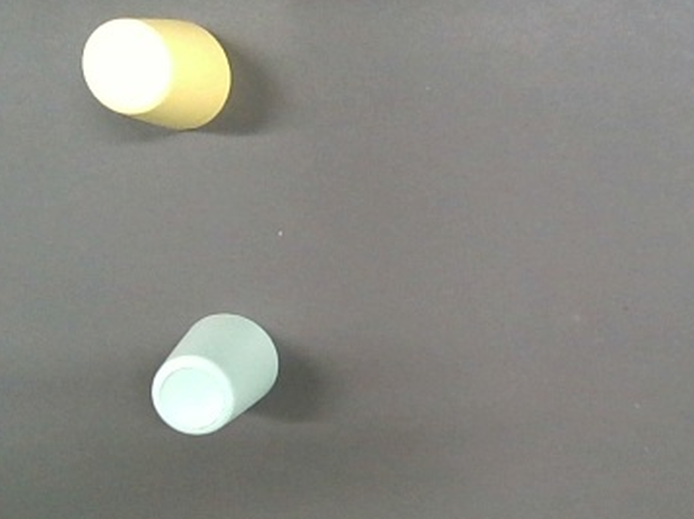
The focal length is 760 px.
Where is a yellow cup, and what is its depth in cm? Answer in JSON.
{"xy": [158, 70], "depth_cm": 45.4}
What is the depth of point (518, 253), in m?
0.564
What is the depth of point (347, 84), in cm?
53.8
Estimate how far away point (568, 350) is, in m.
0.581
